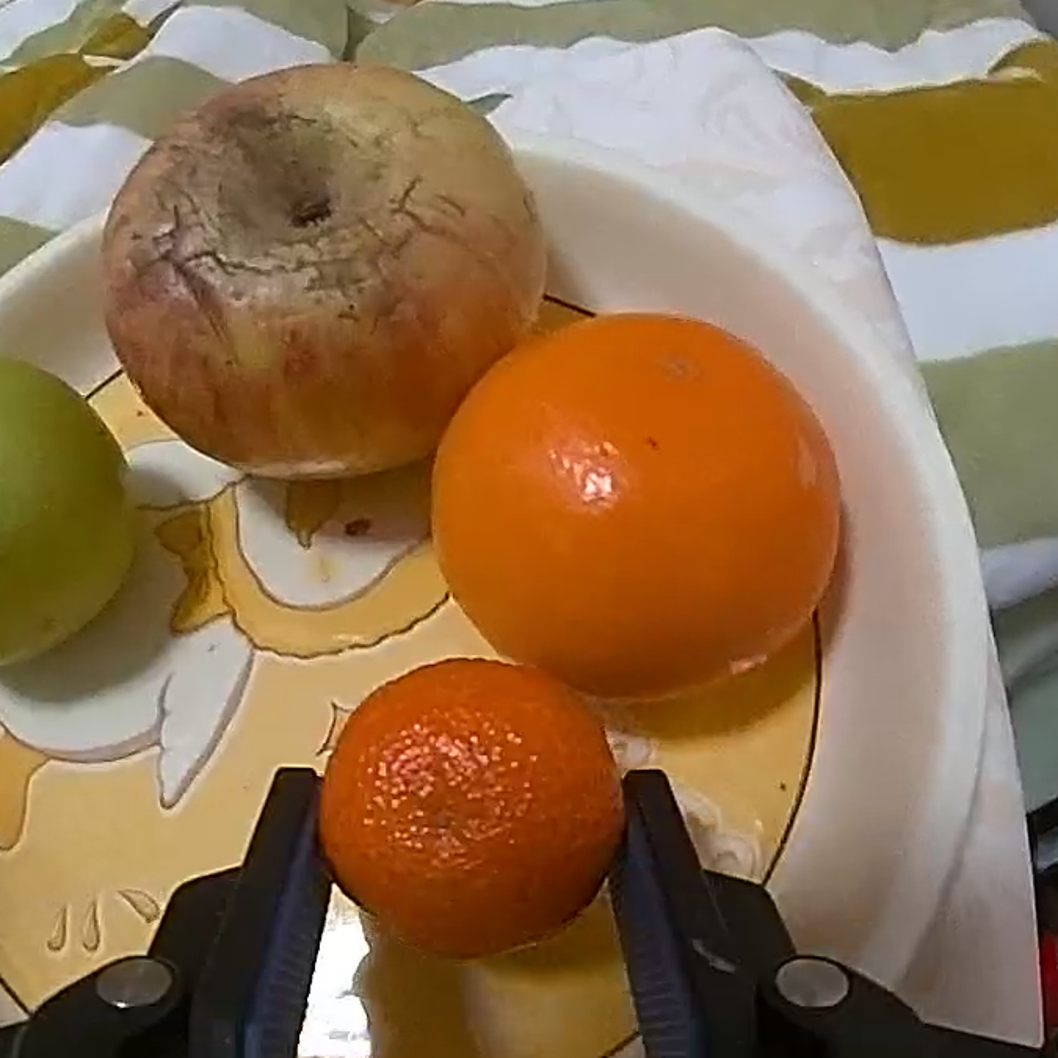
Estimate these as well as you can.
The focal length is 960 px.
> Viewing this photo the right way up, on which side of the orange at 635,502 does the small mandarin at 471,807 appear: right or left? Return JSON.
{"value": "left"}
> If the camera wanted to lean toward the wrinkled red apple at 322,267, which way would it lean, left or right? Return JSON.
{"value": "left"}
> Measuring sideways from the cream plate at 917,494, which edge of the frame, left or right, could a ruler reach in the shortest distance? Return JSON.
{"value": "right"}
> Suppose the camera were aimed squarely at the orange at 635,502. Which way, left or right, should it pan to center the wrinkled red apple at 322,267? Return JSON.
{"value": "left"}
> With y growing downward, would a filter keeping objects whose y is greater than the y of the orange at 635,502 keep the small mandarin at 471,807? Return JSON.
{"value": "yes"}
